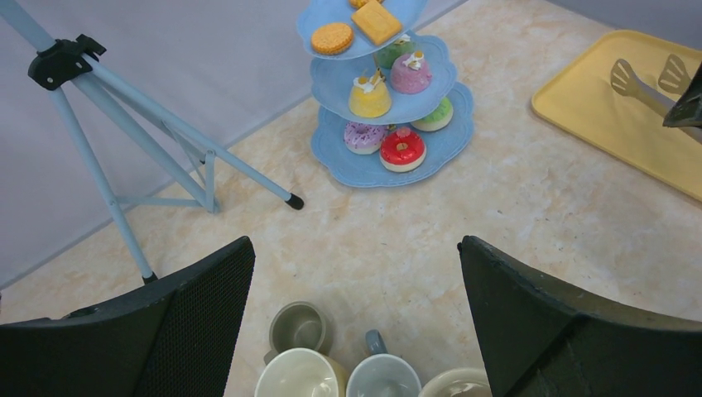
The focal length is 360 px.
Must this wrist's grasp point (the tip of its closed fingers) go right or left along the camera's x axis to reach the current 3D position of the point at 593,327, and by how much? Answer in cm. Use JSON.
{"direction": "right", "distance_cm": 4.4}

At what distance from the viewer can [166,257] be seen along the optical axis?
0.562 meters

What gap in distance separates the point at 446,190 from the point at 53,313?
0.639 m

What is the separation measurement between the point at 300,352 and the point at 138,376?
28.5 centimetres

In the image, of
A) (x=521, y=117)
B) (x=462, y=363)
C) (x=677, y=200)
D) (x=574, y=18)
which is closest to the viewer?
(x=462, y=363)

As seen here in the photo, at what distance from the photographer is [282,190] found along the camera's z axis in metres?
0.520

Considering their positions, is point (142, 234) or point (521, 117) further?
point (142, 234)

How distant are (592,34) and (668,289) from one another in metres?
0.436

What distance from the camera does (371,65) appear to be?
51.2 cm

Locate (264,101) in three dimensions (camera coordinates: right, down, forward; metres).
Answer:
(-0.176, -0.186, 0.681)

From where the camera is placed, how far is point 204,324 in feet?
0.328

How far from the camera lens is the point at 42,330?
0.049 metres

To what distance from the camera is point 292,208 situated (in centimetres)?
54.8

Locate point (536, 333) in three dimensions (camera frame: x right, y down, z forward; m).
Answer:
(0.044, 0.033, 0.087)

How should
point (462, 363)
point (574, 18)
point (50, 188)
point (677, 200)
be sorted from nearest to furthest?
point (462, 363), point (677, 200), point (50, 188), point (574, 18)

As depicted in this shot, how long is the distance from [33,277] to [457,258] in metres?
0.711

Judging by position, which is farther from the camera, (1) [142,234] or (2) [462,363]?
(1) [142,234]

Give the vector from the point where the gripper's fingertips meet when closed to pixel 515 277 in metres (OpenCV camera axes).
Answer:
(0.044, 0.003, -0.050)

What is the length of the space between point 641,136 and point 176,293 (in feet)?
1.903

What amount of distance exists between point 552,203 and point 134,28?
62.1cm

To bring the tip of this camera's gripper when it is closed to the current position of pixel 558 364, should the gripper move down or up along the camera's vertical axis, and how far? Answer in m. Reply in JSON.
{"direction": "down", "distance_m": 0.017}

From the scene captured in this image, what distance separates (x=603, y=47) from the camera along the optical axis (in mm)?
565

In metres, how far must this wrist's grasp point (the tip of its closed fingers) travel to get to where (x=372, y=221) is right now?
0.358

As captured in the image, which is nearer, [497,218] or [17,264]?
[497,218]

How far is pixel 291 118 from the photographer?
0.665m

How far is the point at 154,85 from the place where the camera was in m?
0.567

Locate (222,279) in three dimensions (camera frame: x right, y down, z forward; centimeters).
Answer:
(-4.3, 2.6, 11.4)
